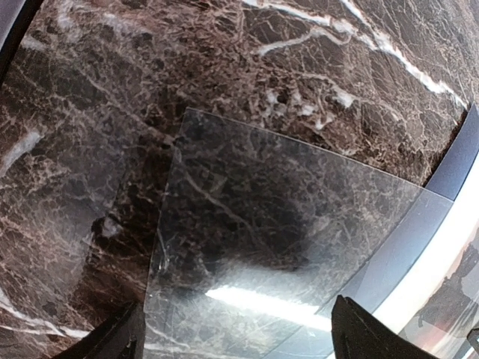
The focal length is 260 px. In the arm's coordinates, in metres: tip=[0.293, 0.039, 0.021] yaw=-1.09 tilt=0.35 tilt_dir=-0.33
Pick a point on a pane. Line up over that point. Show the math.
Pane: pixel (273, 221)
Spot straight below the gripper: (233, 301)
Gap right in the image ≈ 0.016 m
Gap up in the image ≈ 0.037 m
Image right, in the arm's axes = (cos(yaw), sin(yaw)) = (cos(-1.09), sin(-1.09)) = (0.462, -0.887)
Image up, in the arm's axes = (-sin(yaw), cos(yaw)) = (0.887, 0.462)
Move = gap right · image right + gap up · image up = 0.016 · (0.462, -0.887) + 0.037 · (0.887, 0.462) = (0.040, 0.003) m
Target = tip + move = (0.293, 0.039) + (0.040, 0.003) = (0.333, 0.042) m
Length of the move = √(0.040² + 0.003²) = 0.040 m
Lined up already (within 0.02 m)? 0.040 ≥ 0.02, so no
